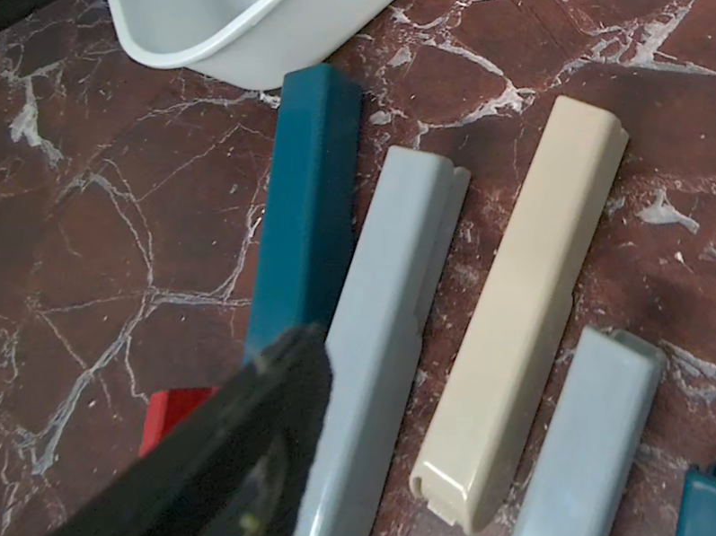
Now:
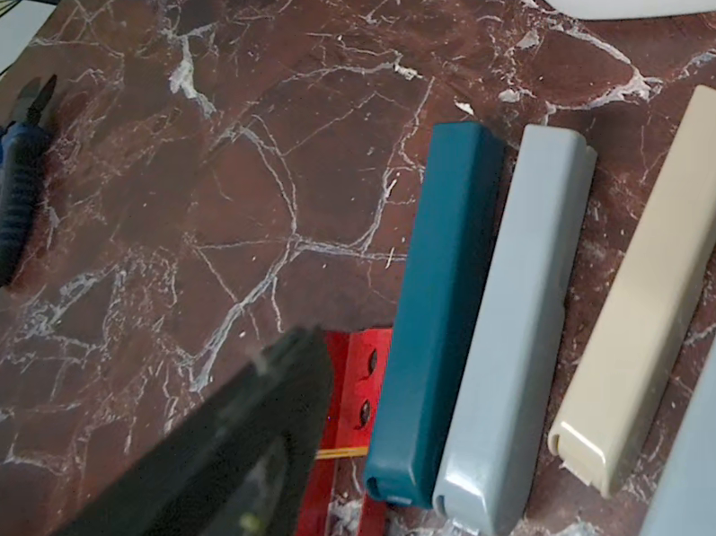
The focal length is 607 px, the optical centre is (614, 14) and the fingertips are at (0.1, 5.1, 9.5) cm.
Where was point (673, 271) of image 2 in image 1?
[533, 289]
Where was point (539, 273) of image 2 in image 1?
[390, 302]
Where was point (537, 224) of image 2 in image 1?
[392, 252]
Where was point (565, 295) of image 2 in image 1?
[426, 324]
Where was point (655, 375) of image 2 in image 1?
[521, 397]
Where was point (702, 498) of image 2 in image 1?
[560, 524]
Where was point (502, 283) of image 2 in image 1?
[358, 319]
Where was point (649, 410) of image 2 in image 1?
[518, 435]
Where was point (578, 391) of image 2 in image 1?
[440, 423]
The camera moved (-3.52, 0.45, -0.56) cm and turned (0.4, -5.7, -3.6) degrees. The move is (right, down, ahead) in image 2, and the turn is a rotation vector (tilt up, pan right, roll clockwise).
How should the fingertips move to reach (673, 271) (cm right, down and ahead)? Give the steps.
In image 1: (533, 289)
Lens distortion: small
With the camera's turn undone = (533, 289) rotated by (-0.4, 5.7, 3.6) degrees = (577, 288)
Shift in x = 577 − 673 = -96 px
Pixels from centre = 577 − 614 = -37 px
Depth = (focal length × move right − pixels from centre × move ahead) ÷ shift = (607 × (-3.52) − (-37) × (-0.56)) ÷ (-96) = (-2136.64 − 20.72) ÷ (-96) = -2157.36 ÷ (-96) = 22.5 cm
Right of the camera ≈ 2.2 cm
Down from the camera ≈ 8.9 cm
Offset = (right, down, depth) − fingertips = (2.2, 8.9, 22.5) − (0.1, 5.1, 9.5) = (2.1, 3.8, 13.0) cm
Between the fingers? no
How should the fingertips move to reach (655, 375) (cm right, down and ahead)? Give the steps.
In image 1: (521, 397)
Lens distortion: small
With the camera's turn undone = (521, 397) rotated by (-0.4, 5.7, 3.6) degrees = (558, 394)
Shift in x = 558 − 655 = -97 px
Pixels from centre = 558 − 614 = -56 px
Depth = (focal length × move right − pixels from centre × move ahead) ÷ shift = (607 × (-3.52) − (-56) × (-0.56)) ÷ (-97) = (-2136.64 − 31.36) ÷ (-97) = -2168 ÷ (-97) = 22.4 cm
Right of the camera ≈ 1.5 cm
Down from the camera ≈ 12.5 cm
Offset = (right, down, depth) − fingertips = (1.5, 12.5, 22.4) − (0.1, 5.1, 9.5) = (1.4, 7.4, 12.9) cm
Between the fingers? no
